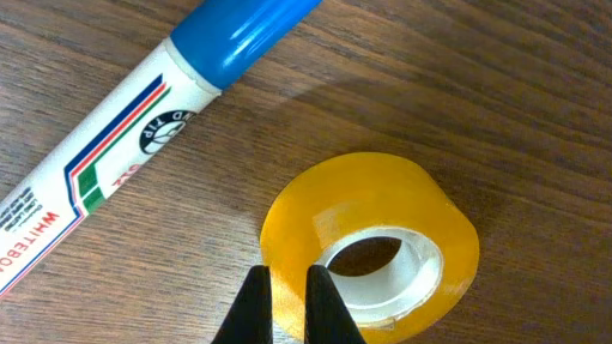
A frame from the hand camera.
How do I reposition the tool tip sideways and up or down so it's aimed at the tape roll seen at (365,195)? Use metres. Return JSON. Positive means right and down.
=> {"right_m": 0.018, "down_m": -0.022}
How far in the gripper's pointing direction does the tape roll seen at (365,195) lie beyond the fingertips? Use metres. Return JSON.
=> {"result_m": 0.005}
